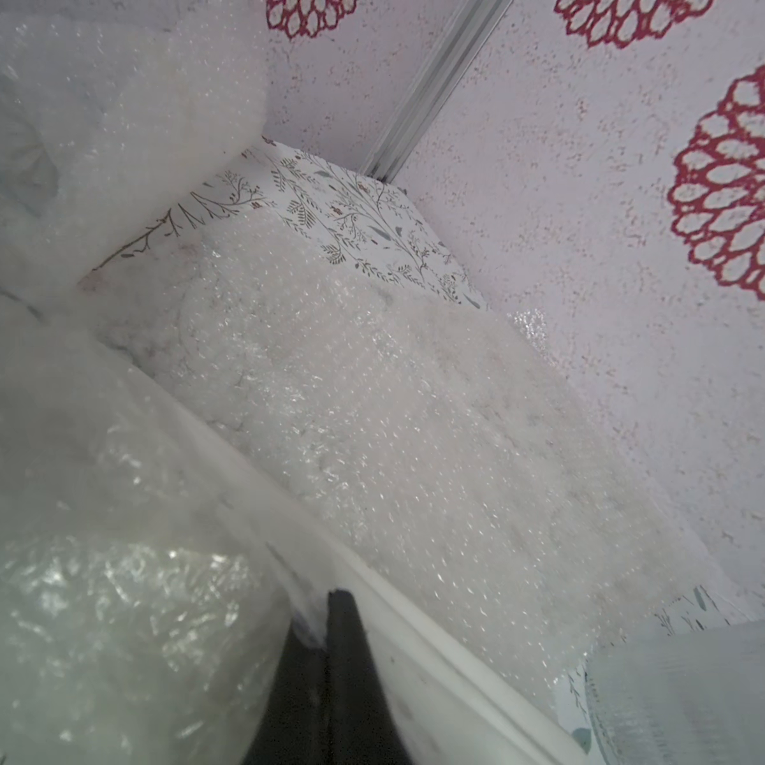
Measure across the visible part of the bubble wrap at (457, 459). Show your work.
True size ≈ 41.5 cm
Endpoints: (202, 243), (643, 616)
Size in pixels = √((643 − 202)² + (616 − 243)²) = 578 px
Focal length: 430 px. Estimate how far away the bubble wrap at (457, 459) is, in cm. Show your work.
Distance = focal length × true size ÷ size in pixels = 430 × 41.5 ÷ 578 = 30.9 cm
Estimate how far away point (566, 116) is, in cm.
48.7
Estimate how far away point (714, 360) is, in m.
0.411
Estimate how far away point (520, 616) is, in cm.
25.4
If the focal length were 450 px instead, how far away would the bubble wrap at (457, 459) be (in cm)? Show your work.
Distance = focal length × true size ÷ size in pixels = 450 × 41.5 ÷ 578 = 32.3 cm
